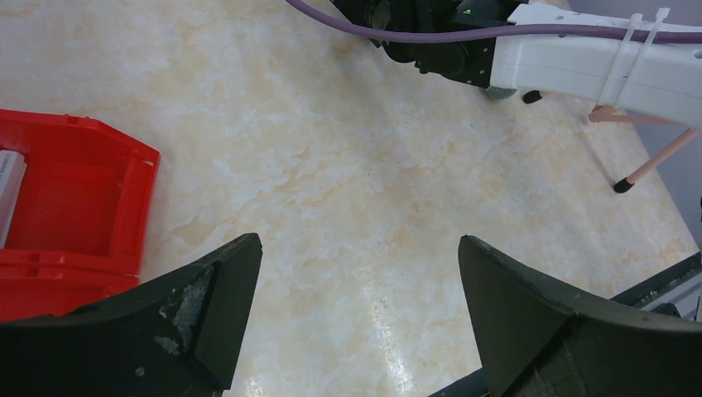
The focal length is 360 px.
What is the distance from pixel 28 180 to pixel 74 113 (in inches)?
3.11

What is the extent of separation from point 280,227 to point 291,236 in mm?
16

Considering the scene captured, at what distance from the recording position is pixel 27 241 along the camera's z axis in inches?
12.43

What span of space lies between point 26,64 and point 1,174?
0.134 meters

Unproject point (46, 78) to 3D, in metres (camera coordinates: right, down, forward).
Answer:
(-0.318, -0.124, 0.363)

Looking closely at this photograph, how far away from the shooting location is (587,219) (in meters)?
0.554

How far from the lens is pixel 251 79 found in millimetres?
438

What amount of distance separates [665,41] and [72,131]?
454mm

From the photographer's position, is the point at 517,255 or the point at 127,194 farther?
the point at 517,255

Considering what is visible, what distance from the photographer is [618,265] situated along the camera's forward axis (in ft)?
1.794

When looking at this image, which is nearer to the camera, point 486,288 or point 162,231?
point 486,288

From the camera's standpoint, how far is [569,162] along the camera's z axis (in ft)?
1.907

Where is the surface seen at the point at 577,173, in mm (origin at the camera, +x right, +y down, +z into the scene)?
(360, -41, 579)

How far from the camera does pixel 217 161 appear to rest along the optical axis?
394mm

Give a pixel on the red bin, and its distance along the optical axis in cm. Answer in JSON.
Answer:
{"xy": [82, 208], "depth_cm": 33.7}

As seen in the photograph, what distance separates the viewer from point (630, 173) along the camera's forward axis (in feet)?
2.043

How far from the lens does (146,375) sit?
7.1 centimetres

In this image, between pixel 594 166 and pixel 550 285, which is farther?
pixel 594 166
